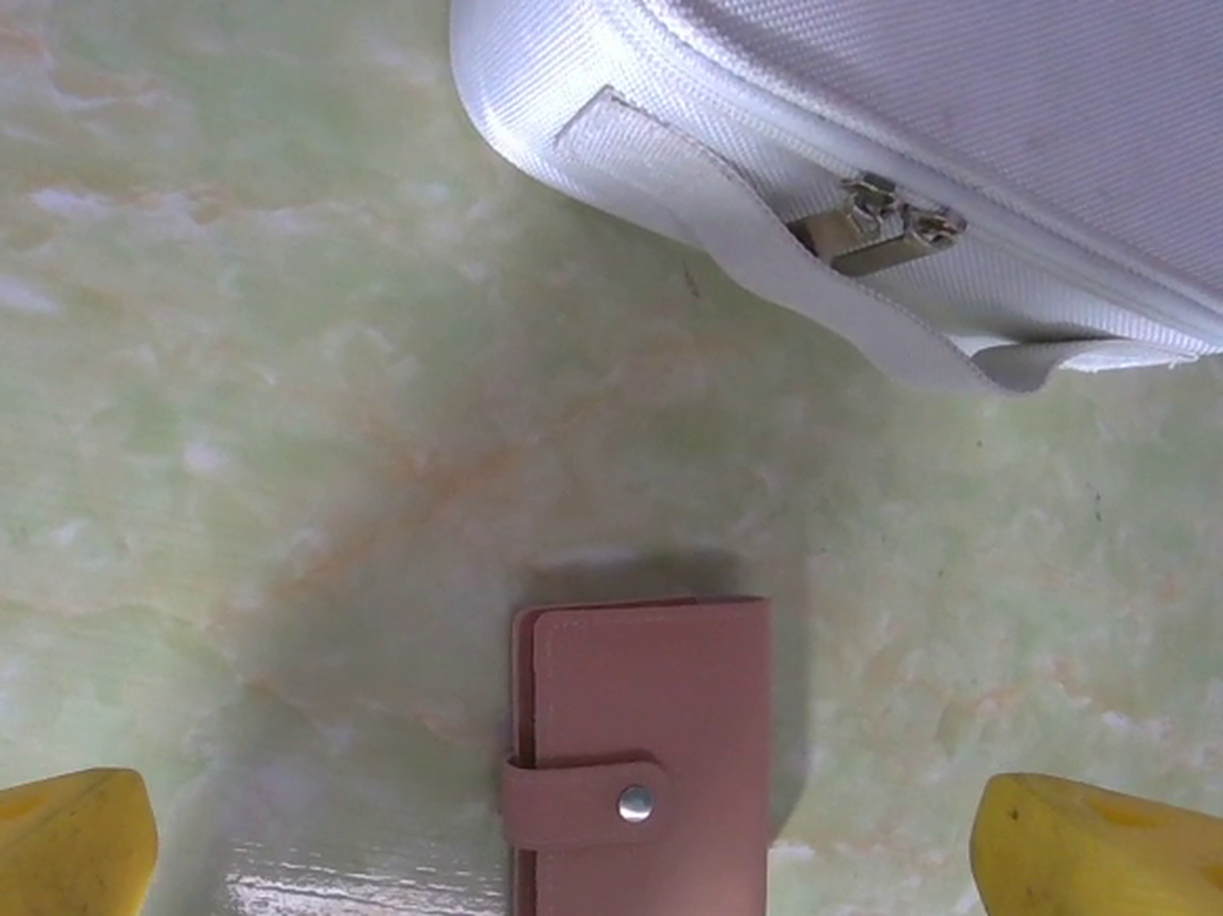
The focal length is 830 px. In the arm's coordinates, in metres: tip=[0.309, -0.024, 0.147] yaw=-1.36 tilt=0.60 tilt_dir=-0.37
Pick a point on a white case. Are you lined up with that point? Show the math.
White case: pixel (1058, 127)
Going straight down, the gripper lands at: (386, 604)
Offset right in the picture ~ 0.129 m
Offset up in the picture ~ 0.110 m
Picture right, in the arm's axes = (cos(yaw), sin(yaw)) = (cos(-1.36), sin(-1.36)) = (0.209, -0.978)
Picture up, in the arm's axes = (-sin(yaw), cos(yaw)) = (0.978, 0.209)
Move = offset right * picture right + offset up * picture up = 0.129 * (0.209, -0.978) + 0.110 * (0.978, 0.209) = (0.135, -0.103) m
Goal = tip + move = (0.309, -0.024) + (0.135, -0.103) = (0.444, -0.127) m
Distance to move = sqrt(0.135**2 + (-0.103)**2) = 0.170 m
Lined up (within 0.02 m)? 0.170 >= 0.02, so no
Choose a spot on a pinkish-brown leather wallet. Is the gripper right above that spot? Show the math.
Pinkish-brown leather wallet: pixel (637, 772)
Going straight down, the gripper lands at: (386, 604)
Offset right in the picture ~ 0.065 m
Offset up in the picture ~ -0.046 m
Picture right, in the arm's axes = (cos(yaw), sin(yaw)) = (cos(-1.36), sin(-1.36)) = (0.209, -0.978)
Picture up, in the arm's axes = (-sin(yaw), cos(yaw)) = (0.978, 0.209)
Move = offset right * picture right + offset up * picture up = 0.065 * (0.209, -0.978) + (-0.046) * (0.978, 0.209) = (-0.031, -0.073) m
Goal = tip + move = (0.309, -0.024) + (-0.031, -0.073) = (0.278, -0.097) m
Distance to move = sqrt((-0.031)**2 + (-0.073)**2) = 0.079 m
Lined up (within 0.02 m)? 0.079 >= 0.02, so no
